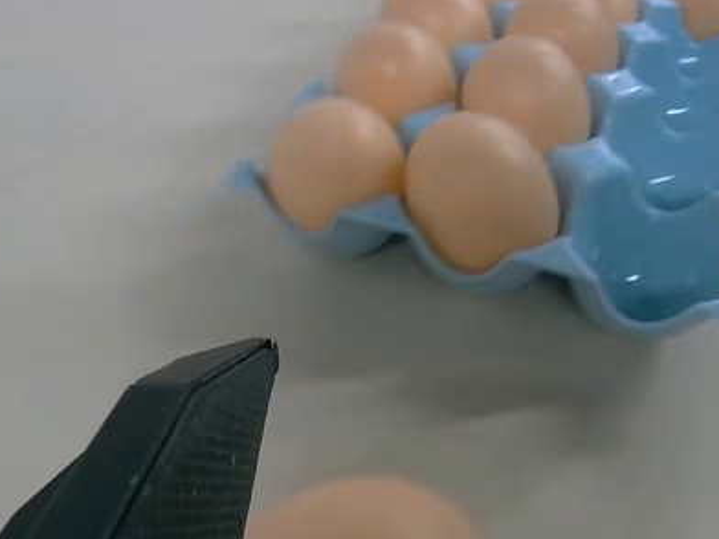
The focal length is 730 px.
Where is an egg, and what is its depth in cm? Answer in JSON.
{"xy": [479, 186], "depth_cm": 17.8}
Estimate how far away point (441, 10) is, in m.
0.253
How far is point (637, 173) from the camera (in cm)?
22.4
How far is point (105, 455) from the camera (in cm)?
6.7
